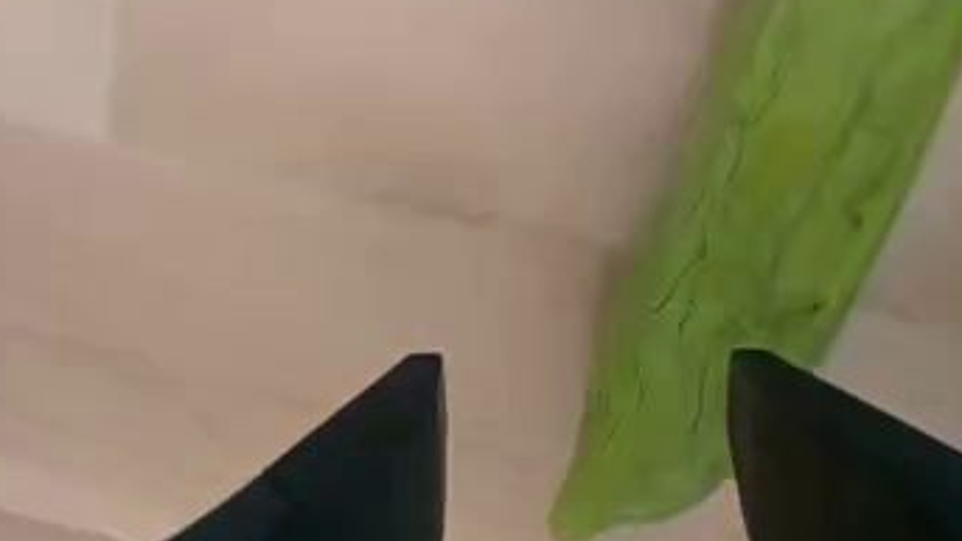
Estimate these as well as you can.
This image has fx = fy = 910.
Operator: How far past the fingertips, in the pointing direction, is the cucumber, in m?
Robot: About 0.045 m.
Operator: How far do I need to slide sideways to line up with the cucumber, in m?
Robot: 0.037 m right.
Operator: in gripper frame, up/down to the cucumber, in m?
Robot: 0.016 m up.
